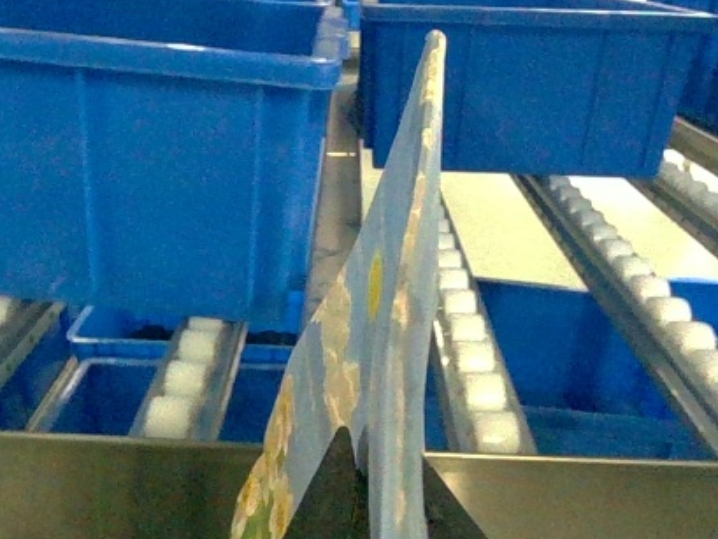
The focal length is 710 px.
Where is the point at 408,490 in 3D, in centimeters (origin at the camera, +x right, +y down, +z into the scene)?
(0.6, 2.5, 8.0)

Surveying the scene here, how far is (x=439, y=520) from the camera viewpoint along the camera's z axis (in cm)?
7.8

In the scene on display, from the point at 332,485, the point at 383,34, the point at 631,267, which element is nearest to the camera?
the point at 332,485

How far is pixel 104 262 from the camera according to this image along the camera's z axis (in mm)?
434

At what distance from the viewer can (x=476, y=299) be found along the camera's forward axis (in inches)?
20.23

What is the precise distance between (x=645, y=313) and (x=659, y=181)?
363 millimetres

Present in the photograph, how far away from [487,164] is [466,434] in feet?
1.46

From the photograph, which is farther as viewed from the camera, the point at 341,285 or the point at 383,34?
the point at 383,34

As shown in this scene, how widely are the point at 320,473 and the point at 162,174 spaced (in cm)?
35.0

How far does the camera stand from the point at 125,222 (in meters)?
0.42

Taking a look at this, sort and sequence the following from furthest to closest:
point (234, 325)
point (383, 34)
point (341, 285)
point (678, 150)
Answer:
point (678, 150), point (383, 34), point (234, 325), point (341, 285)

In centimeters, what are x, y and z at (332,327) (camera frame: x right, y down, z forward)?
(-0.5, 1.2, 14.1)

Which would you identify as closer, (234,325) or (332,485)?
(332,485)

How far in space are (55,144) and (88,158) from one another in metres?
0.02

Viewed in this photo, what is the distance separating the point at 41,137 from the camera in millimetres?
397

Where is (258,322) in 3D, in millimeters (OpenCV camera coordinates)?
(-64, 34, 452)

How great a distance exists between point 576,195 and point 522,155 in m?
0.07

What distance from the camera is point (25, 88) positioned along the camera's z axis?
0.38 metres

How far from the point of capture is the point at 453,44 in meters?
0.72

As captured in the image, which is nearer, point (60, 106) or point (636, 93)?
point (60, 106)

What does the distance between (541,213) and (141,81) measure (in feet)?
1.68

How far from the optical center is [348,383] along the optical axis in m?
0.12

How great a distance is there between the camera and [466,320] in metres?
0.48
